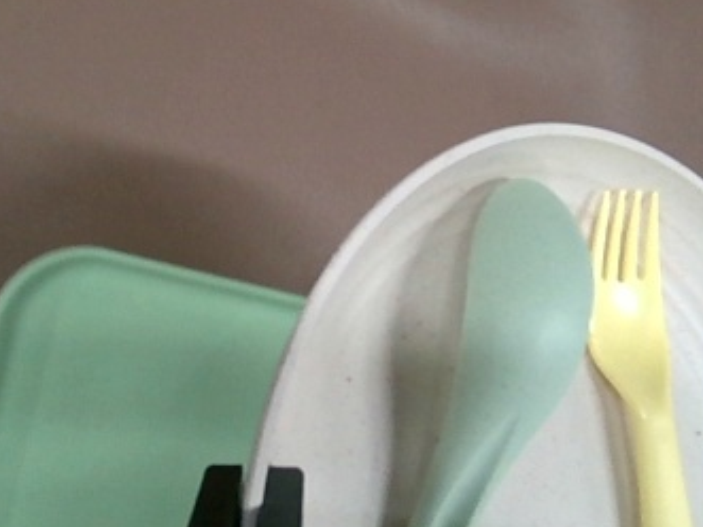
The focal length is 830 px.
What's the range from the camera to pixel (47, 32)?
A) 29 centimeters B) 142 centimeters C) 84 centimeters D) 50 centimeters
A)

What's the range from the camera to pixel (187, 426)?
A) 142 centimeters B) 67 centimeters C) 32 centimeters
C)

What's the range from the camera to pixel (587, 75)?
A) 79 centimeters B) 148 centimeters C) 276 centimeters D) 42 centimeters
D)

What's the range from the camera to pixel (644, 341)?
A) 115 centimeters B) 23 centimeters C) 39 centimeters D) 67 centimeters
B)

